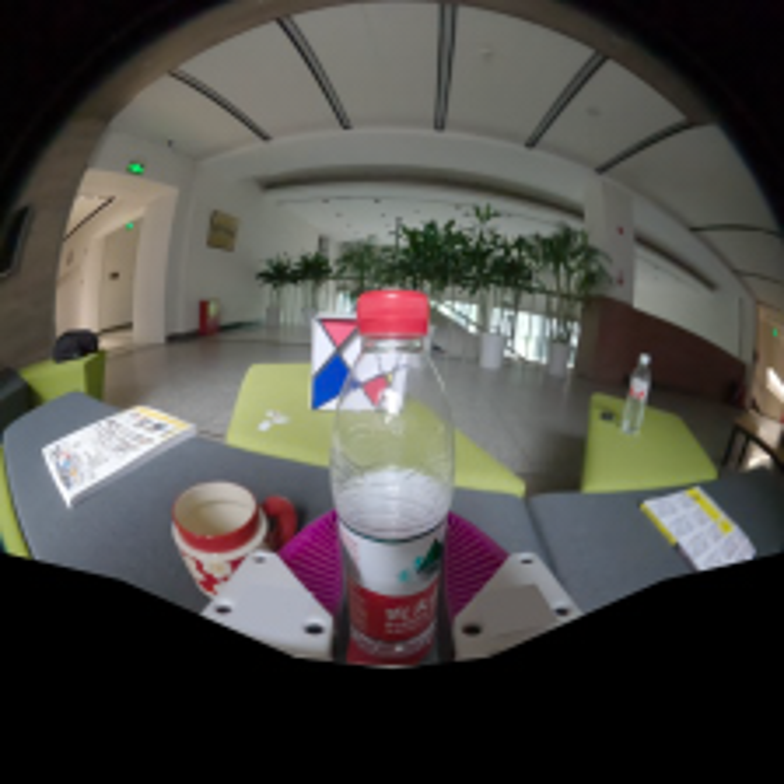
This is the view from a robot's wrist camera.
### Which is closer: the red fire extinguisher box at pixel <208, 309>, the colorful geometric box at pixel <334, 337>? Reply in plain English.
Looks like the colorful geometric box.

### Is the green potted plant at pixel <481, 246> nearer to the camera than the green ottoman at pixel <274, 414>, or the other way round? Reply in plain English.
The green ottoman, I think.

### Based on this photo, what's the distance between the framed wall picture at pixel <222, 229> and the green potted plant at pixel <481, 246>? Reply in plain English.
432.8 cm or so.

